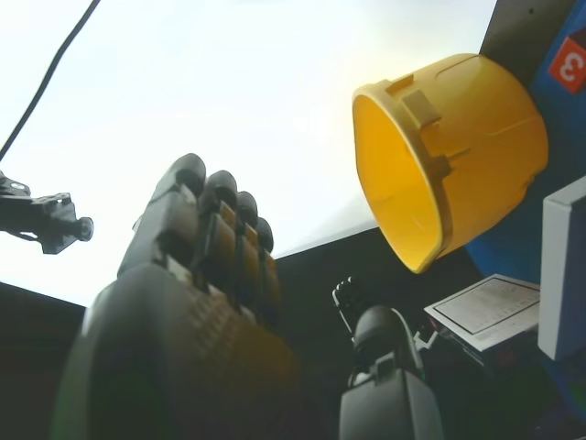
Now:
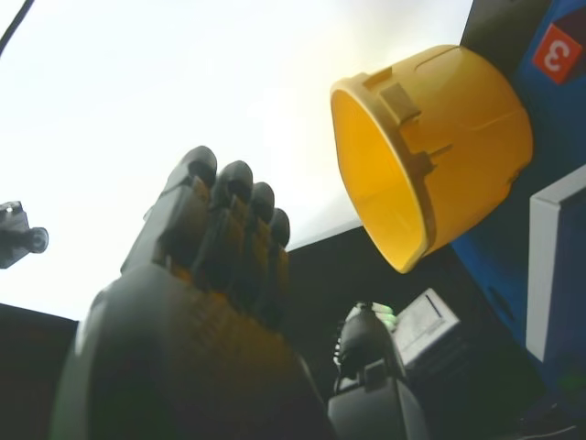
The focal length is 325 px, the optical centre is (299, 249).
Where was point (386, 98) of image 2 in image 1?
[408, 104]
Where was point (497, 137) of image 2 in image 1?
[513, 143]
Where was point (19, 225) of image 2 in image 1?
[69, 214]
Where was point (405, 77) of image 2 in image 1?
[426, 84]
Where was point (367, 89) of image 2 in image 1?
[390, 95]
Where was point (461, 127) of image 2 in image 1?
[479, 133]
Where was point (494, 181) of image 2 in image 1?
[509, 185]
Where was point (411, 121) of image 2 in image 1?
[431, 126]
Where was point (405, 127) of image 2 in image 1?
[425, 132]
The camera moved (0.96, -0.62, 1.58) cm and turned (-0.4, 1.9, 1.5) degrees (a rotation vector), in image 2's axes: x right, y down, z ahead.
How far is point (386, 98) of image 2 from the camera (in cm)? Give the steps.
Same point in image 1: (408, 104)
Lens distortion: small
Corrected for the turn = (408, 104) rotated by (0.4, -1.9, -1.5) degrees = (393, 100)
Shift in x = 393 - 386 = 7 px, too small to triangulate
Depth: about 21.7 cm
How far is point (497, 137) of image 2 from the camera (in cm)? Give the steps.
Same point in image 1: (513, 143)
Lens distortion: too large to triangulate
Depth: about 24.1 cm
